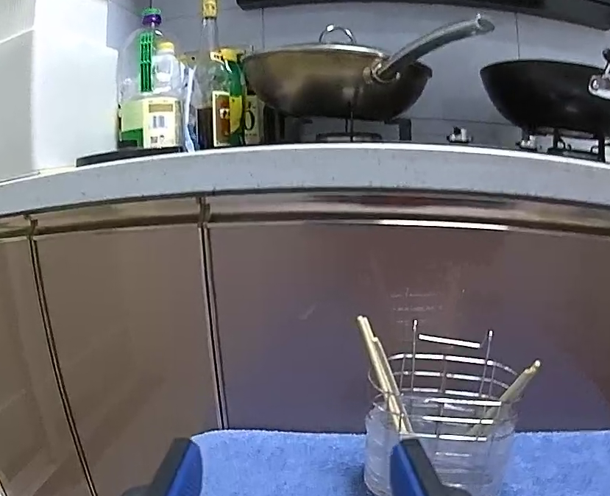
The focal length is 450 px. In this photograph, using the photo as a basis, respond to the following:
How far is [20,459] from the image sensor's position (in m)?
0.627

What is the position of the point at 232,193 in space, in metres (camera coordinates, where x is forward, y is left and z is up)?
(0.482, 0.077, 0.060)

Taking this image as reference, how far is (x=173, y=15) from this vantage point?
99.8 centimetres

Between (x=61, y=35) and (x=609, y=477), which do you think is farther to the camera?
(x=61, y=35)

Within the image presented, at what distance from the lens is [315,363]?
51.0 cm

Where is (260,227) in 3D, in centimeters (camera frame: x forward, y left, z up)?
(48.6, 4.7, 2.2)

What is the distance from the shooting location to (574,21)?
843 mm

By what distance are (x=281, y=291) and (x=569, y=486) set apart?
0.391 metres

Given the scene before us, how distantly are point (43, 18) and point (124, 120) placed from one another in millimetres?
232

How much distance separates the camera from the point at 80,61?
0.583m

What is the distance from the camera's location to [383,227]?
0.467 metres

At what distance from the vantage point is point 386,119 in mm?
744

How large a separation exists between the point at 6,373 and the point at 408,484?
71.9cm

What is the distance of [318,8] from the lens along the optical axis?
0.950 meters

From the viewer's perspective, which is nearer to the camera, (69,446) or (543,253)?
(543,253)

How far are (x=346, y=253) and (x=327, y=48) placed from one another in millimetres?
323

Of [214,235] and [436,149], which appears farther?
[214,235]

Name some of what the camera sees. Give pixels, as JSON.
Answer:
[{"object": "clear utensil holder", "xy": [438, 449]}]
